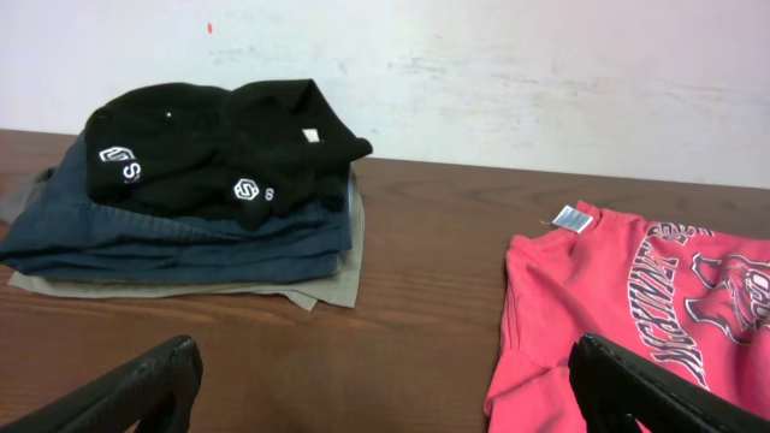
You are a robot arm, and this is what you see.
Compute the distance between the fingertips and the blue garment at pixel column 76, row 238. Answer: 11.6 inches
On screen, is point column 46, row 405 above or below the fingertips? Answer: Below
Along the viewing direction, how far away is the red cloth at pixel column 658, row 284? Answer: 15.6 inches
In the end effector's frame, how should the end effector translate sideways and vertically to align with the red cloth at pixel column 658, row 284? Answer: Right: 10.9 inches and down: 6.5 inches
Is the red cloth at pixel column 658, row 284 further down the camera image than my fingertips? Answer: No
